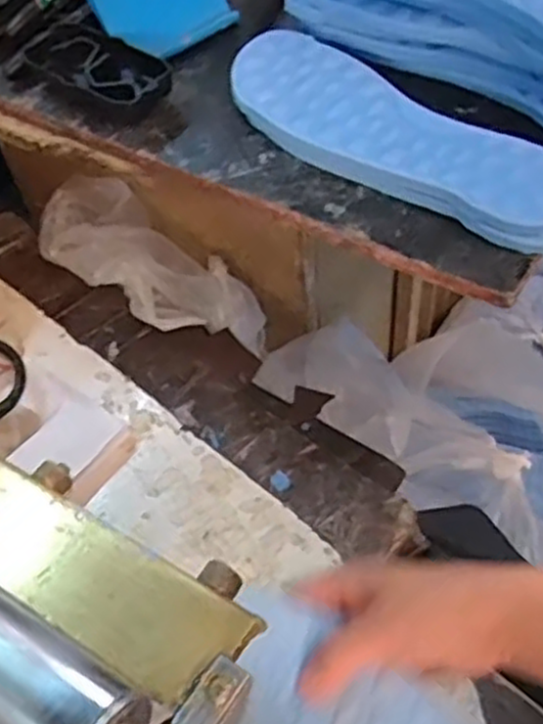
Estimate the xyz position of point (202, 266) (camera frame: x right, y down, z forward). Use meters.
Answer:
(-0.065, -0.088, 0.718)

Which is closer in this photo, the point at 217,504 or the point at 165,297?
the point at 217,504

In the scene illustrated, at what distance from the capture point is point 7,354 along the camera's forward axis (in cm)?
62.8

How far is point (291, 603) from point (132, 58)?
15.15 inches

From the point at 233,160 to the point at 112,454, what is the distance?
0.240 m

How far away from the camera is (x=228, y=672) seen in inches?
11.19

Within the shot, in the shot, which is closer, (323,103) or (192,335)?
(323,103)

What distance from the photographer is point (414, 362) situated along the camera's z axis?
3.502 feet

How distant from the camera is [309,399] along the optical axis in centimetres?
63.4

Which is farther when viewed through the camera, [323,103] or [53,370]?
[53,370]

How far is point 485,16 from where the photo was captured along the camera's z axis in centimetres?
47.5

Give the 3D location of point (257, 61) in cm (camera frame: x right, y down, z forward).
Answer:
(-0.9, -20.7, 53.4)

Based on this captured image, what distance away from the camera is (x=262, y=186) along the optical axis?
0.497 metres

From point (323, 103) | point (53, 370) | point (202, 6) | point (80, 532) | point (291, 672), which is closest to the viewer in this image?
point (80, 532)

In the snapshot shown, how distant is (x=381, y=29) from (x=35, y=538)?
0.406 metres

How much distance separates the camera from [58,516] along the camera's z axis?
0.339 metres

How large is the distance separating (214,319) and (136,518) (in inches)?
8.04

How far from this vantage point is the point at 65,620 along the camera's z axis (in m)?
0.308

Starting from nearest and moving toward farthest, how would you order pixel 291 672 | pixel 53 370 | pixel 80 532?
pixel 80 532
pixel 291 672
pixel 53 370

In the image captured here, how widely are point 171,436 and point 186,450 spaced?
0.018 m

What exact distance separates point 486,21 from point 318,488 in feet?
1.111

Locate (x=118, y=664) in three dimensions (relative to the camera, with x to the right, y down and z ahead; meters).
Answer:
(-0.059, 0.118, 0.296)

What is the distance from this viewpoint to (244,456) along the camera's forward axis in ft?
1.971
